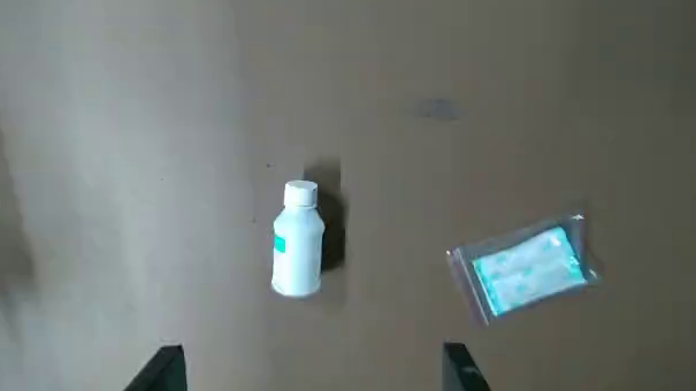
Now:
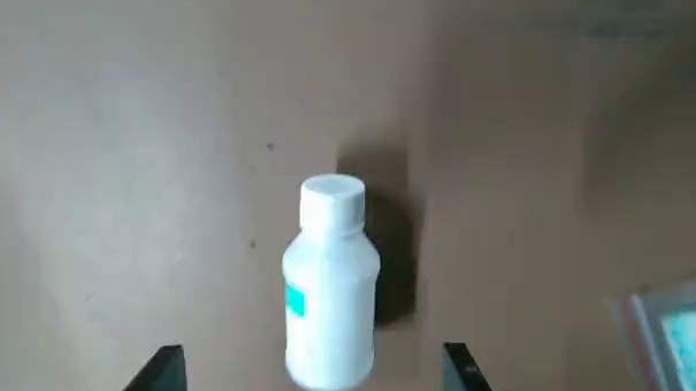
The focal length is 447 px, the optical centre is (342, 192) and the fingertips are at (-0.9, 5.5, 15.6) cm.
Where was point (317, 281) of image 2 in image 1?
[292, 232]
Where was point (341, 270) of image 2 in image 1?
[304, 227]
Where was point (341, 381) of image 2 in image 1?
[302, 290]
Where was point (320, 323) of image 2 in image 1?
[292, 256]
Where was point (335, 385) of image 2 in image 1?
[299, 292]
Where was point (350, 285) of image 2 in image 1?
[309, 236]
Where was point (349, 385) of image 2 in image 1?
[307, 293]
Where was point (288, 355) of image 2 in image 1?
[272, 278]
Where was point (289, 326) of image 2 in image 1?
[275, 260]
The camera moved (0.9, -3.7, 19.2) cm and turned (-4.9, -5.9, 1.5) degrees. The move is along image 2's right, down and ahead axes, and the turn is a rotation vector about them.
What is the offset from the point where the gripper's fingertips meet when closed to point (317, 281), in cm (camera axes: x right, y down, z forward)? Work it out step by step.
In image 1: (292, 232)
Lens distortion: small
Corrected for the turn = (292, 232) rotated by (4.9, 5.9, -1.5) degrees = (339, 194)
Parallax in y = 194 - 281 = -87 px
Pixels from centre = 194 - 192 = 2 px
Depth = (focal length * move down - pixels from centre * move ahead) / parallax = (447 * (-3.7) - 2 * 19.2) / (-87) = (-1653.9 - 38.4) / (-87) = -1692.3 / (-87) = 19.5 cm
Right of the camera = (x - centre x) * depth / focal length = (317 - 342) * 19.5 / 447 = -1.1 cm
Down from the camera = (y - centre y) * depth / focal length = (281 - 192) * 19.5 / 447 = 3.9 cm
From the fingertips = (right, down, depth) - fingertips = (-1.1, 3.9, 19.5) - (-0.9, 5.5, 15.6) = (-0.2, -1.6, 3.9) cm
Between the fingers? no
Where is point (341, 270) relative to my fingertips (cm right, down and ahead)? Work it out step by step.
In image 1: (304, 227)
Lens distortion: small
Corrected for the turn = (304, 227) rotated by (4.9, 5.9, -1.5) degrees = (351, 189)
Parallax in y = 189 - 270 = -81 px
Pixels from centre = 189 - 192 = -3 px
Depth = (focal length * move down - pixels from centre * move ahead) / parallax = (447 * (-3.7) - (-3) * 19.2) / (-81) = (-1653.9 - (-57.6)) / (-81) = -1596.3 / (-81) = 19.7 cm
Right of the camera = (x - centre x) * depth / focal length = (341 - 342) * 19.7 / 447 = 0.0 cm
Down from the camera = (y - centre y) * depth / focal length = (270 - 192) * 19.7 / 447 = 3.4 cm
From the fingertips = (right, down, depth) - fingertips = (0.0, 3.4, 19.7) - (-0.9, 5.5, 15.6) = (0.9, -2.1, 4.1) cm
Between the fingers? no
